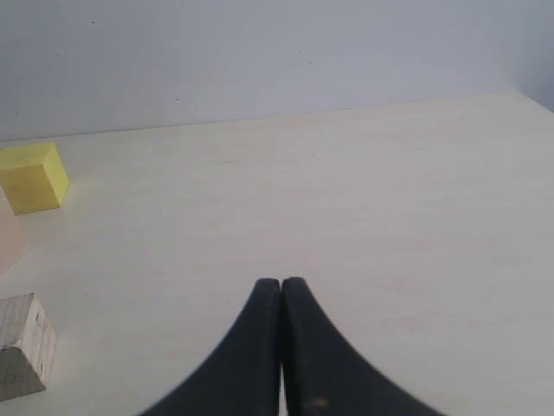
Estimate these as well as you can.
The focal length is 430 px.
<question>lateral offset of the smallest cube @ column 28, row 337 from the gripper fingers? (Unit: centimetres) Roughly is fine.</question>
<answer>17 cm to the left</answer>
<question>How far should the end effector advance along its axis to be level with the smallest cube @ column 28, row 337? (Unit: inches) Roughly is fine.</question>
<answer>6 in</answer>
